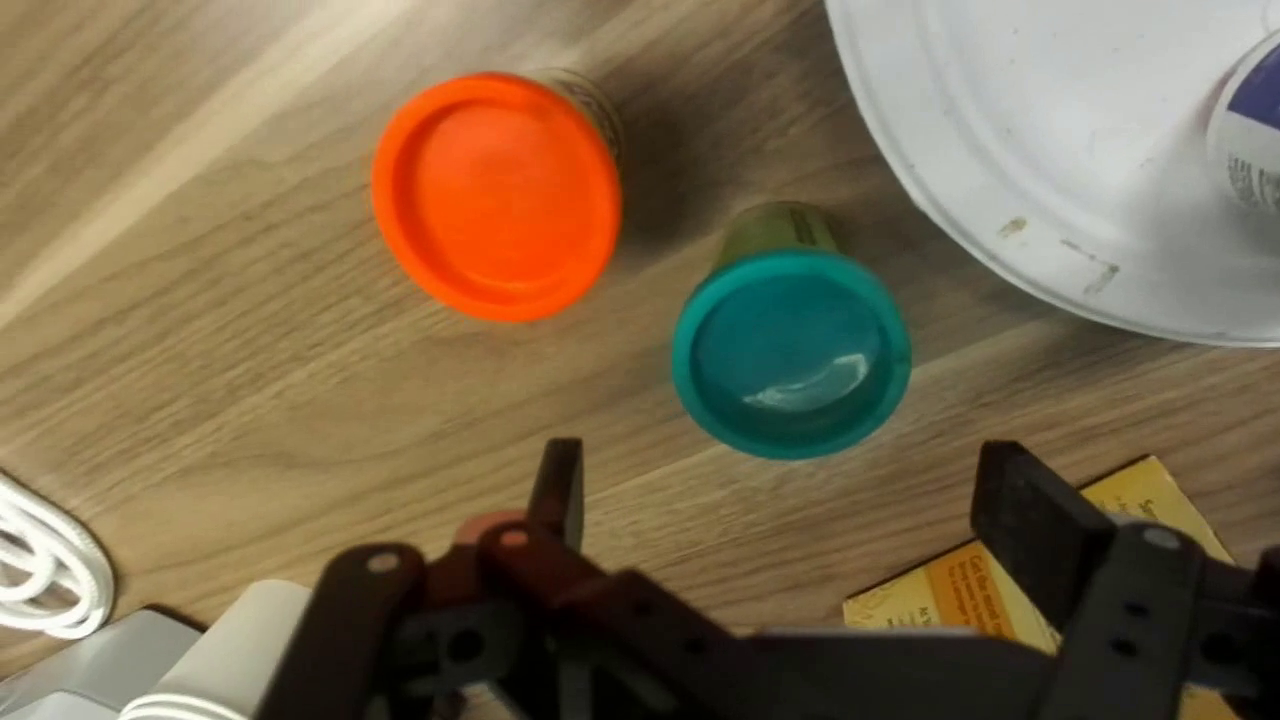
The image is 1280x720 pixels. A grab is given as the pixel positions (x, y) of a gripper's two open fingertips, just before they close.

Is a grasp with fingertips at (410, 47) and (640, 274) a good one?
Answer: Yes

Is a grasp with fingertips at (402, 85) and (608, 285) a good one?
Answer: Yes

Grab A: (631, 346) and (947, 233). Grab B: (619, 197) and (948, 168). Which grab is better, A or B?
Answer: A

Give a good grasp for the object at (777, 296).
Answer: [[637, 315], [942, 294]]

